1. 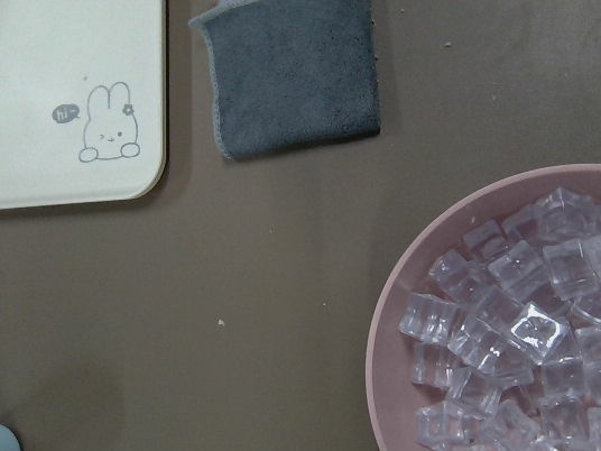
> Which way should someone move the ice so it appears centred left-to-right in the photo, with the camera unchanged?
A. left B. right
A. left
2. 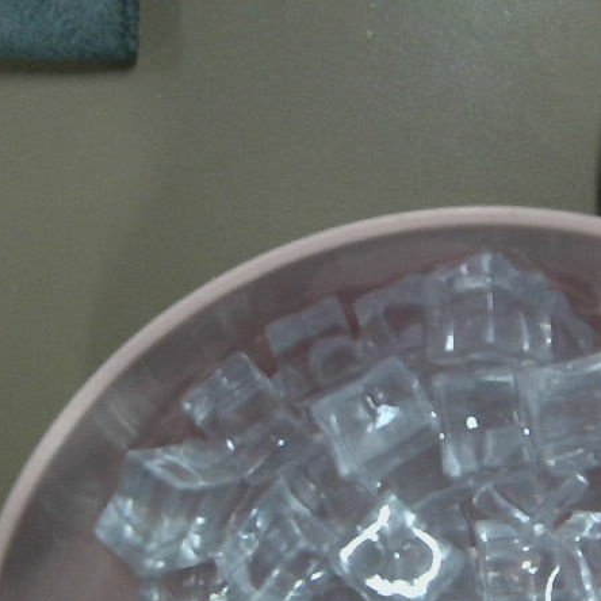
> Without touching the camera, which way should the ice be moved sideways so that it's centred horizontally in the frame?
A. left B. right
B. right
